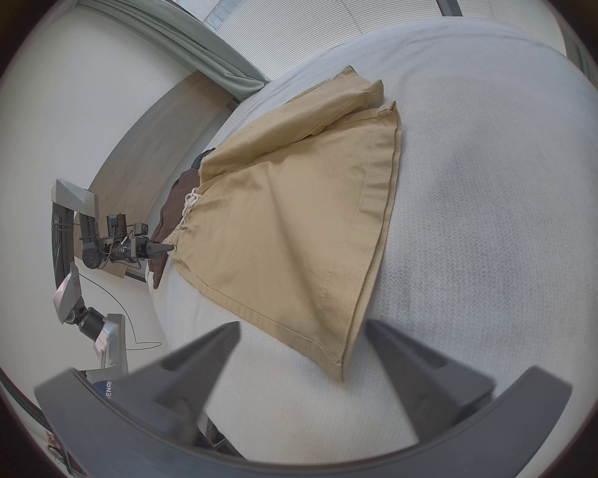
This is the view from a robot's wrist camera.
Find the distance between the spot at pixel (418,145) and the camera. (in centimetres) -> ~10.8 centimetres
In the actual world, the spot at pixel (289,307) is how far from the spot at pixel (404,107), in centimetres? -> ~22.5 centimetres
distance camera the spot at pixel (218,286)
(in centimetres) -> ~19.1 centimetres
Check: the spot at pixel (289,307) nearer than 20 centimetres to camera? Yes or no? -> yes
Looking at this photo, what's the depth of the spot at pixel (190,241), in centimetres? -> ~30.3 centimetres
